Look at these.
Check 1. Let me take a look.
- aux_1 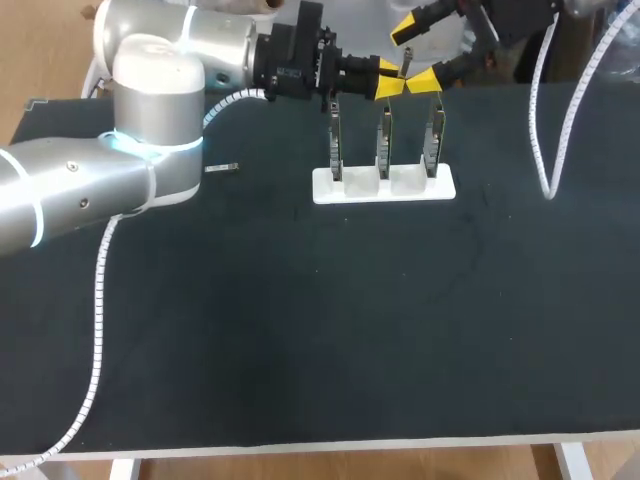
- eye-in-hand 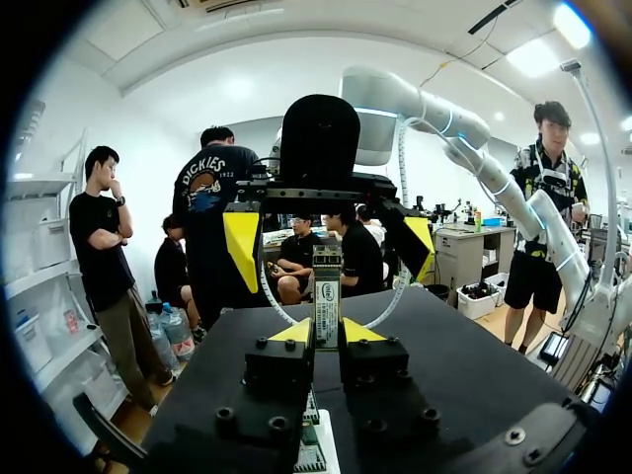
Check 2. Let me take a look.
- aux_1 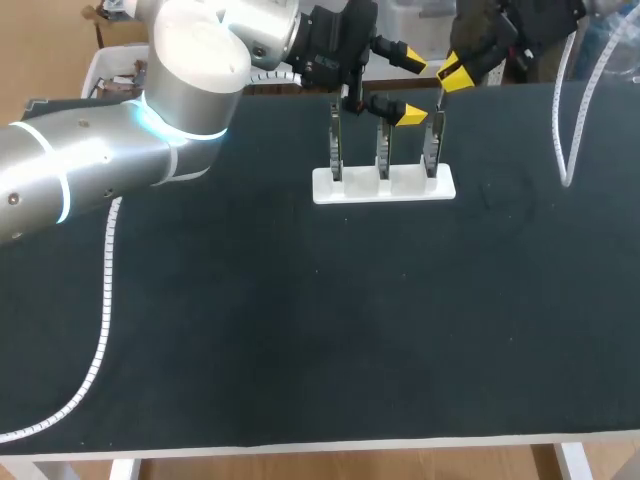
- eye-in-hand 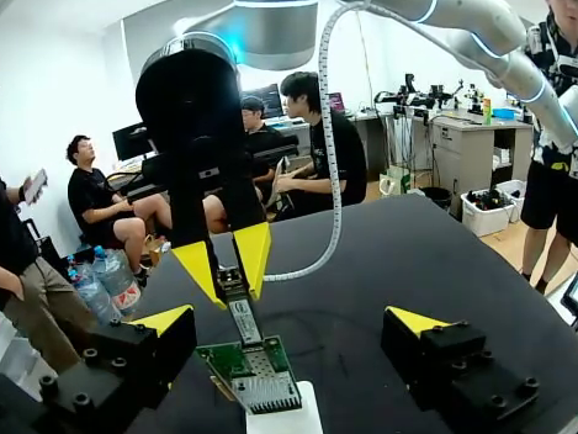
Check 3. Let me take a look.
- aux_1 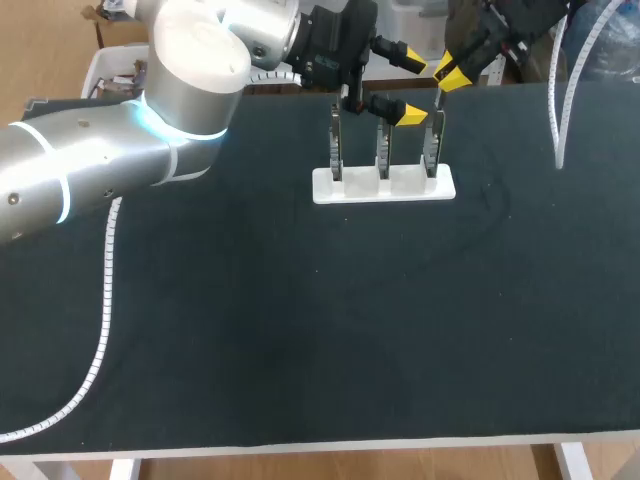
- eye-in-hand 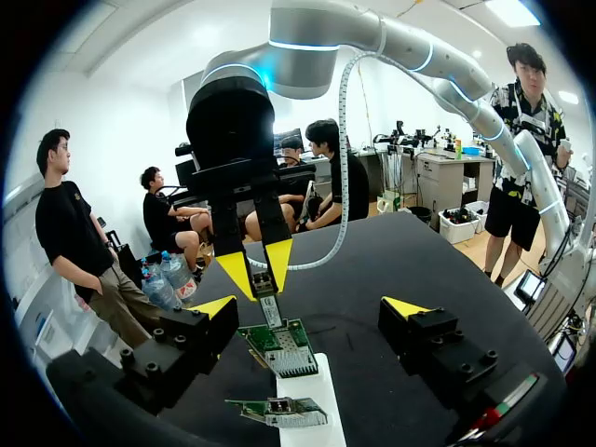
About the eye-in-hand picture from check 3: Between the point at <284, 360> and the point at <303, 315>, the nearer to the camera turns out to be the point at <284, 360>.
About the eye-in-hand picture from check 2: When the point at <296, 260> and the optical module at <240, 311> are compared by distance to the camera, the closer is the optical module at <240, 311>.
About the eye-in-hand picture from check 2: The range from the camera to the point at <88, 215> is 1.353 m.
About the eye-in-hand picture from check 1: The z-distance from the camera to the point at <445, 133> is 0.365 m.
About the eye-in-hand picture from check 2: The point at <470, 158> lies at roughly 1.517 m from the camera.
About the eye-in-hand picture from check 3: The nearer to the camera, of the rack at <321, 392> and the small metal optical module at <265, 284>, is the small metal optical module.
